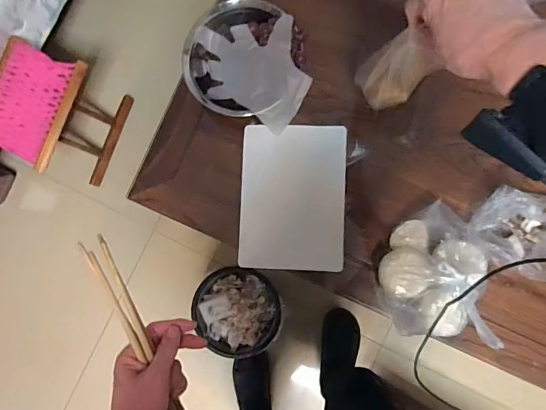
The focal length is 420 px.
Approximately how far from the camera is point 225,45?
0.79 metres

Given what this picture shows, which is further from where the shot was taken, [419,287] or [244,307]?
[244,307]

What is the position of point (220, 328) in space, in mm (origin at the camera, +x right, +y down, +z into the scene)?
(-144, 334, 1132)

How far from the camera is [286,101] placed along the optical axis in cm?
76.7

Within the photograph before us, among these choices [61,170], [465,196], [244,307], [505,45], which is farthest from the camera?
[61,170]

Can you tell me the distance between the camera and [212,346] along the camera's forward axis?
1.15 metres

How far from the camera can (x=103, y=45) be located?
155.3 cm

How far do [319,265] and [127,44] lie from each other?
125.1 cm

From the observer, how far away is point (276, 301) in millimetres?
1131

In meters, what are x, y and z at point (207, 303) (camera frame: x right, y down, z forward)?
(-0.180, 0.267, 1.138)

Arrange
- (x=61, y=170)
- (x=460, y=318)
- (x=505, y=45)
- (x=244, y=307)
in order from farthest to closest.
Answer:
(x=61, y=170) → (x=244, y=307) → (x=460, y=318) → (x=505, y=45)

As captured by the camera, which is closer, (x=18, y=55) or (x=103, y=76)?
(x=18, y=55)

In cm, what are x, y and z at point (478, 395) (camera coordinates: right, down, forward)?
(66.9, 62.5, 140.9)

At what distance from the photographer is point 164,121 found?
34.75 inches

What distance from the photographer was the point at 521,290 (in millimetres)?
817

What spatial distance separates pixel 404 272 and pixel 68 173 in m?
1.26

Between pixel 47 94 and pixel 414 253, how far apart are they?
1054mm

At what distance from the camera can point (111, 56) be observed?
1578 millimetres

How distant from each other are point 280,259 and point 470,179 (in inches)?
15.27

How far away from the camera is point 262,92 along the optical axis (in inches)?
30.78

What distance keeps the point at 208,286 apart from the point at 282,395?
0.50m

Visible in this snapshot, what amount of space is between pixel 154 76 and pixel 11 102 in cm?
63.2
